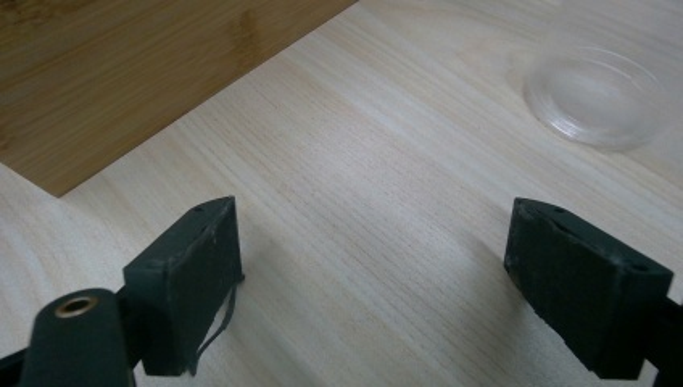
In this picture, how far from the camera is the surface at (339, 320)? Tell me briefly.
About 0.096 m.
In this picture, how far from the camera is the surface at (575, 49)? Tell me briefly.
0.140 m from the camera.
Tell me if the surface at (503, 323) is nearer to the camera than 0.041 m.
no
